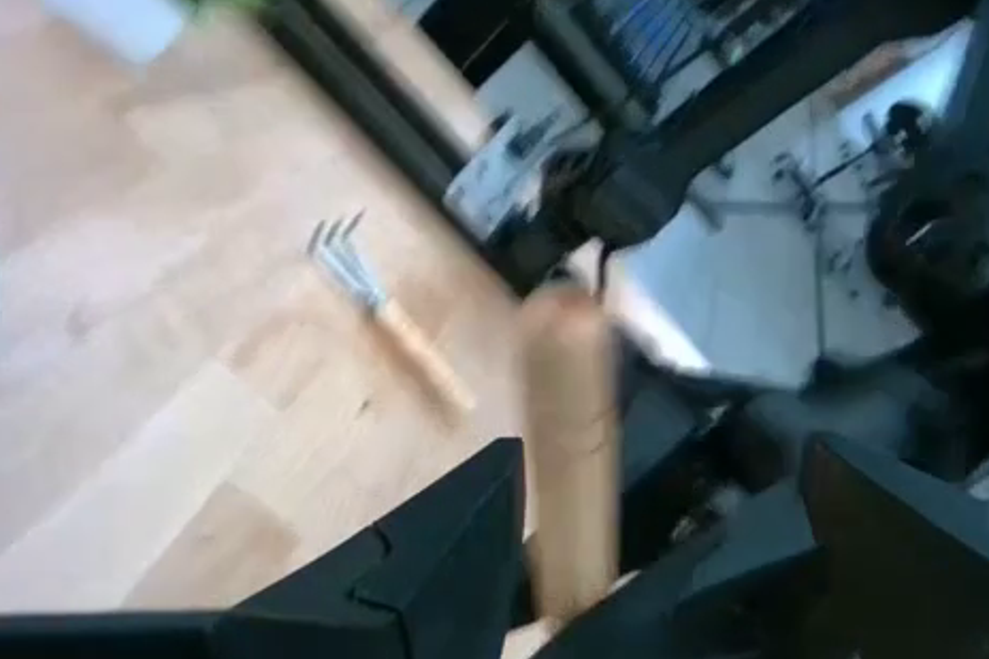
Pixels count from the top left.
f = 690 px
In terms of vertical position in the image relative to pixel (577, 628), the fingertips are further up.
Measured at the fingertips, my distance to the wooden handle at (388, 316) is 39.1cm.
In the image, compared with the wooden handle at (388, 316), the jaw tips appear lower.
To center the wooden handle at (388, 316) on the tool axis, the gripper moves 15.2cm to the left and 9.1cm down.
